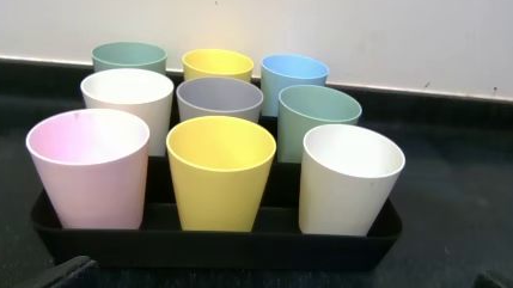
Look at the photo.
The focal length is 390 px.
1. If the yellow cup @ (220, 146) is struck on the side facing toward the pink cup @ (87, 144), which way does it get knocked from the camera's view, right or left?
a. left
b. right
b. right
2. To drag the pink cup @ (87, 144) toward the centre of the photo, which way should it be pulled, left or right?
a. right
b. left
a. right
